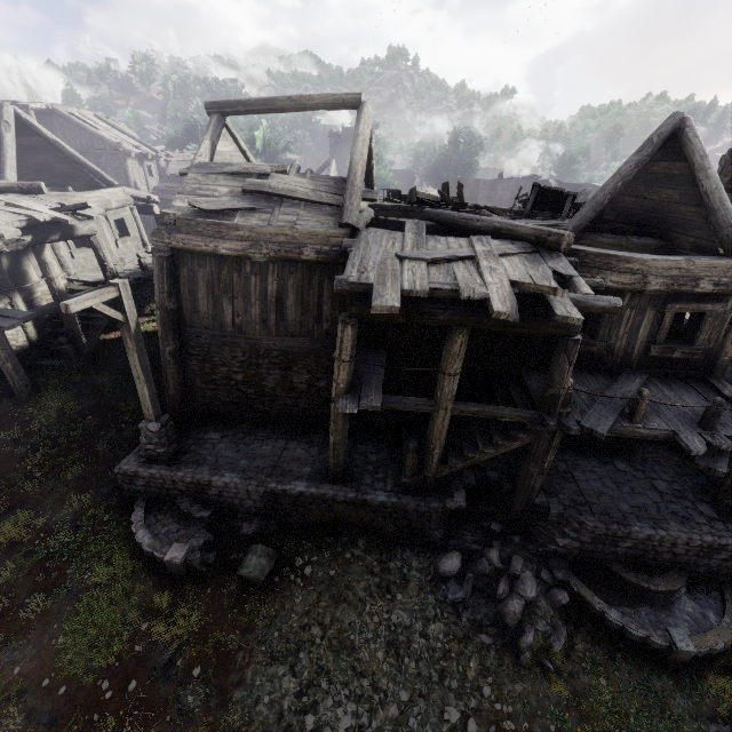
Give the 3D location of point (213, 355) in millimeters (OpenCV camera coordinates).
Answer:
(-4390, -312, 10523)

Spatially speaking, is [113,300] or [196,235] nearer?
[113,300]

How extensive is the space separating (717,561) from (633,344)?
519 cm

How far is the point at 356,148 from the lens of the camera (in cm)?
995

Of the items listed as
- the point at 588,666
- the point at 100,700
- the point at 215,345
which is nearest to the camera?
the point at 100,700

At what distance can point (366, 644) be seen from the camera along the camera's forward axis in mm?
7668

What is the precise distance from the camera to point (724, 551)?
811cm

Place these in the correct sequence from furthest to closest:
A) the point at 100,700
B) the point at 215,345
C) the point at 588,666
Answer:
the point at 215,345
the point at 588,666
the point at 100,700

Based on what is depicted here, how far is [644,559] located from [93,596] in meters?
12.6

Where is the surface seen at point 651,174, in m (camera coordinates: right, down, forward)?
(9.18, -6.16, 11.77)

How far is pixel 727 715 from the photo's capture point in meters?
6.95

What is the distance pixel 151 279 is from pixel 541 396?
55.5 feet

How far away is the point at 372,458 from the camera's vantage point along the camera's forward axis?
1030 centimetres

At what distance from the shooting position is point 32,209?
11547 mm

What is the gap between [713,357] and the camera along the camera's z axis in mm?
9461

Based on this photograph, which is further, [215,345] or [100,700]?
[215,345]

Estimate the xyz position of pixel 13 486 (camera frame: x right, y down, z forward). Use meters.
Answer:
(-9.76, 3.34, 10.12)

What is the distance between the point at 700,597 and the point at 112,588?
13.4 meters

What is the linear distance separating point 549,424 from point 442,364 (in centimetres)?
259

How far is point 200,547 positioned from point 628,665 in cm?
956

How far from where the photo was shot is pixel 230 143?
12.5 meters

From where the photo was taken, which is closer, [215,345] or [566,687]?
[566,687]

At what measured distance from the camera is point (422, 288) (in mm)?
6590
